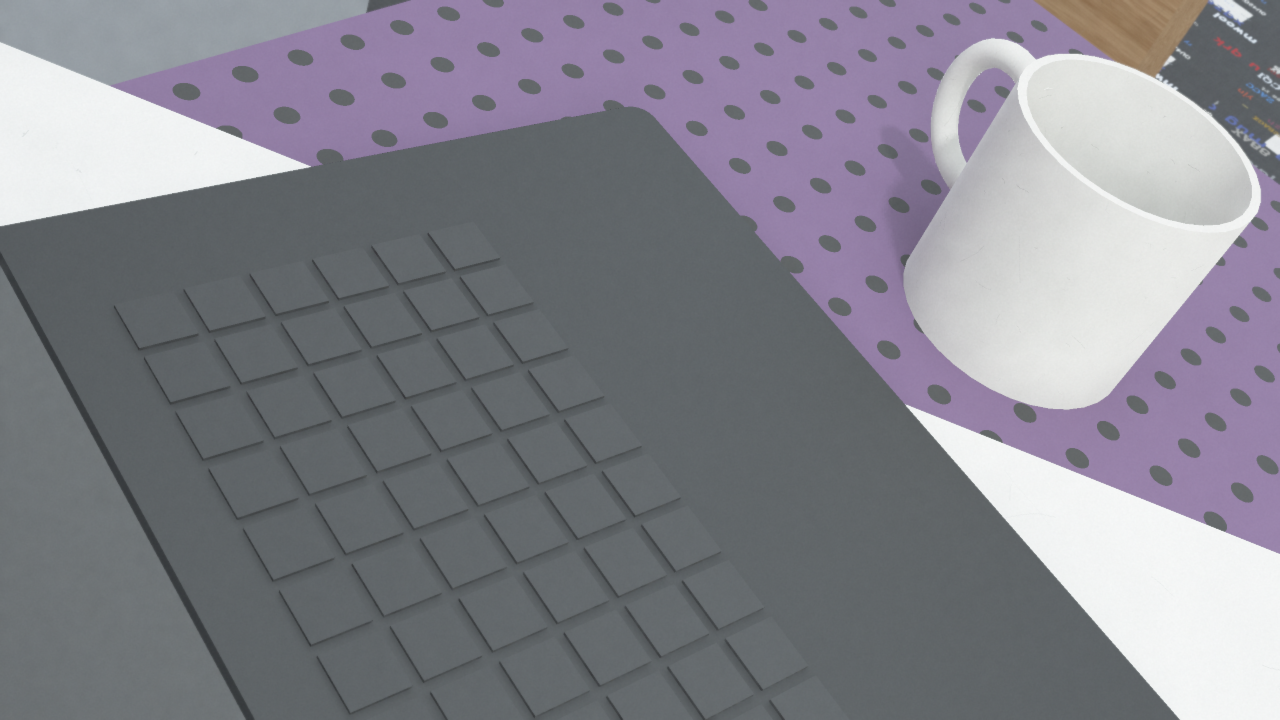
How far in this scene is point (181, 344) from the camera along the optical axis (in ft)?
1.264

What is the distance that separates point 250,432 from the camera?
372 mm

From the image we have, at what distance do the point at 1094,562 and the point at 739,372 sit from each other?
124 mm

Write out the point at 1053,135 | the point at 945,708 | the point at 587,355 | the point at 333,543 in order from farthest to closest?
the point at 1053,135 > the point at 587,355 > the point at 945,708 > the point at 333,543

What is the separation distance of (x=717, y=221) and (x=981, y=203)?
0.278ft

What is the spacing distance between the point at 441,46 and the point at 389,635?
252 millimetres

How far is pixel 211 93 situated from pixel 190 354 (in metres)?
0.124

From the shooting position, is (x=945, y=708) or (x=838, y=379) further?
(x=838, y=379)

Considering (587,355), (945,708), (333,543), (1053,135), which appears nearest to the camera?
(333,543)

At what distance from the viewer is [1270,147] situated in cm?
239.8

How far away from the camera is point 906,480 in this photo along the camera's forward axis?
0.436 metres

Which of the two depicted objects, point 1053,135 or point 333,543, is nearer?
point 333,543

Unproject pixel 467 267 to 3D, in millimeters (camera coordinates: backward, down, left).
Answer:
(-438, -27, 51)

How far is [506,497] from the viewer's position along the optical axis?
15.17 inches

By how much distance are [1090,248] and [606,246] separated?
14.7 cm

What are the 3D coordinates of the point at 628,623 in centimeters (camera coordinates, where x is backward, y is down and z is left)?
(-37.1, 6.6, 0.3)

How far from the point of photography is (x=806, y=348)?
1.514 feet

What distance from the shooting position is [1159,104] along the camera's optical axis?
50.1cm

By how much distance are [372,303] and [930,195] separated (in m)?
0.240

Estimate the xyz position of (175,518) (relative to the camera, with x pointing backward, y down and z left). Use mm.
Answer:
(-350, 37, 109)

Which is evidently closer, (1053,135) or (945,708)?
(945,708)

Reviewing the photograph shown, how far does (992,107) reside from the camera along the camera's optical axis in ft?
2.031

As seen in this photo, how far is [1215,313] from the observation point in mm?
568
